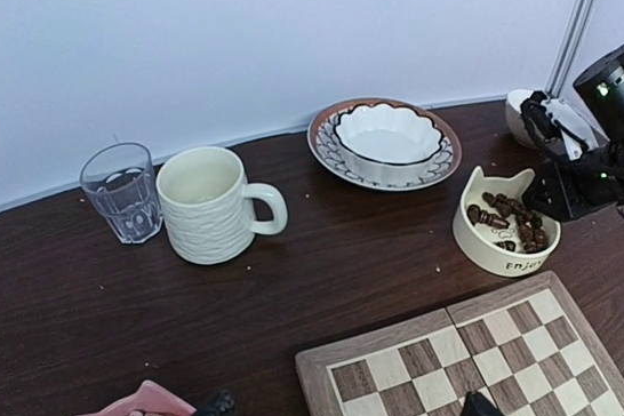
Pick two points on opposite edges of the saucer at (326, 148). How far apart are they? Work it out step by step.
True size ≈ 20.3 cm
Edge pixels: (310, 145), (460, 145)
Apparent size = 460 - 310 = 150 px
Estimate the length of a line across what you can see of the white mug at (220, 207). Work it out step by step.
True size ≈ 11.9 cm
Edge pixels: (191, 150), (242, 250)
Apparent size = sqrt((242 - 191)^2 + (250 - 150)^2) = 112 px
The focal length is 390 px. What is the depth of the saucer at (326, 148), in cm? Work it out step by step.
Depth = focal length * true size / apparent size = 390 * 20.3 / 150 = 52.8 cm
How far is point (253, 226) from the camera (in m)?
0.402
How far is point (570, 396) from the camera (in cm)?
28.0
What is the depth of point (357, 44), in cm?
53.4
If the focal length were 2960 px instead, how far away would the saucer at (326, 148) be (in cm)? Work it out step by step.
Depth = focal length * true size / apparent size = 2960 * 20.3 / 150 = 400.6 cm
